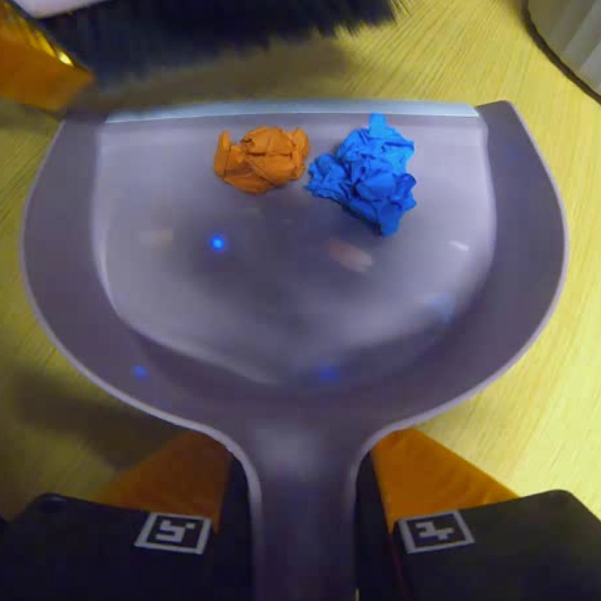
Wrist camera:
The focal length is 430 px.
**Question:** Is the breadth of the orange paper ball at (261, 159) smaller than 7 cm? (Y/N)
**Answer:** Y

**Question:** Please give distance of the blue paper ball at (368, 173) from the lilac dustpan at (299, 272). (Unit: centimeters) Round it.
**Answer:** 5

